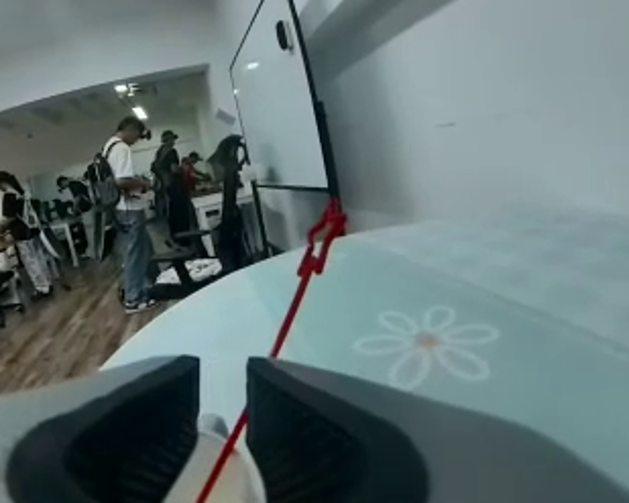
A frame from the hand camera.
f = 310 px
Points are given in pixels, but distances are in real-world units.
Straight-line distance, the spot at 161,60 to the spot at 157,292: 2563 mm.
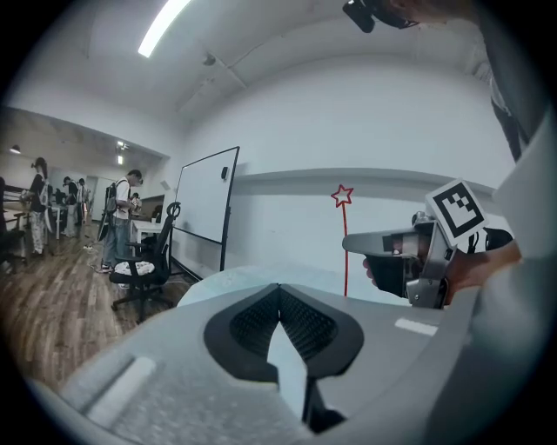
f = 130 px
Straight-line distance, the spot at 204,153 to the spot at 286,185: 1489 mm.
